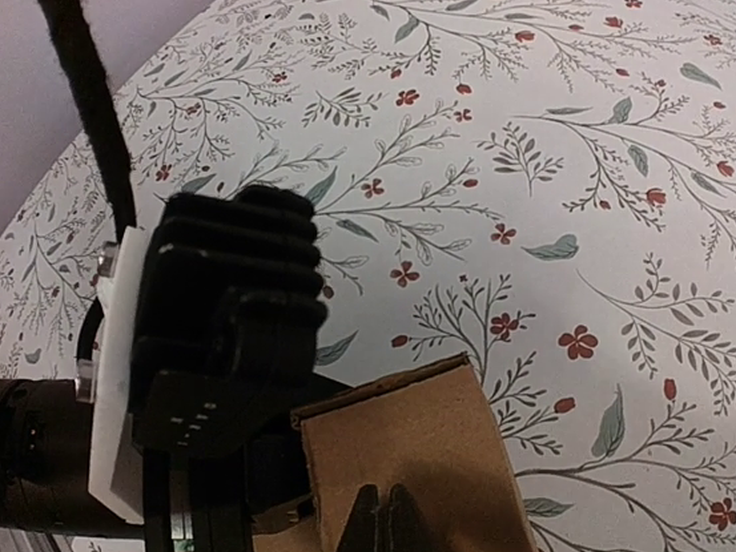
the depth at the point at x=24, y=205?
43.5 centimetres
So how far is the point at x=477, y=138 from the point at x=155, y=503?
24.5 centimetres
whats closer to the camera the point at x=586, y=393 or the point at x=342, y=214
The point at x=586, y=393
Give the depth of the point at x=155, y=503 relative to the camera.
10.0 centimetres
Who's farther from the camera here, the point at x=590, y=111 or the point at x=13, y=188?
The point at x=13, y=188
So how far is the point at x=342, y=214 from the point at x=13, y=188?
47.1 centimetres
